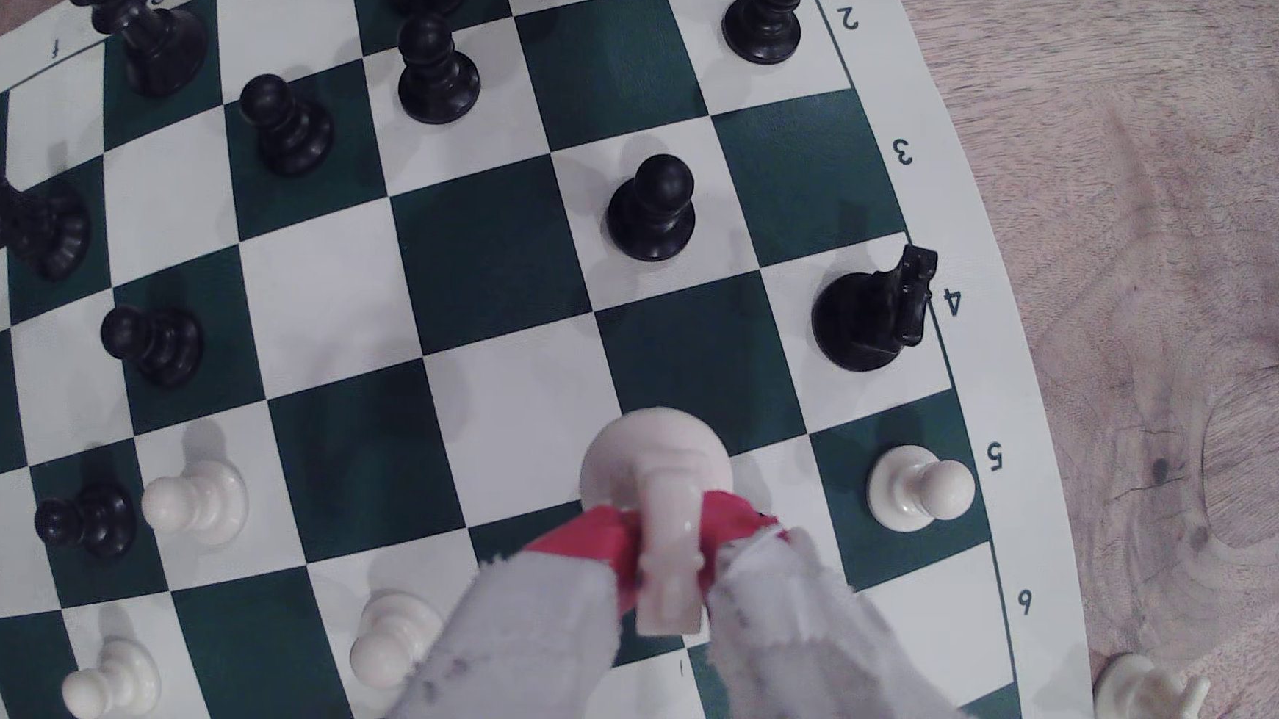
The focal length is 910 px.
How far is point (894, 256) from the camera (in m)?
0.197
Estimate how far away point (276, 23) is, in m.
0.201
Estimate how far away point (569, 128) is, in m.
0.199
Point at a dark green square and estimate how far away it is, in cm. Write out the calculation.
Location: (693, 338)
Edges: (618, 396), (783, 350)
Size in pixels = √((783 − 618)² + (396 − 350)²) = 171 px
Physical size ≈ 3.7 cm
Depth = focal length × physical size ÷ size in pixels = 910 × 3.7 ÷ 171 = 19.7 cm
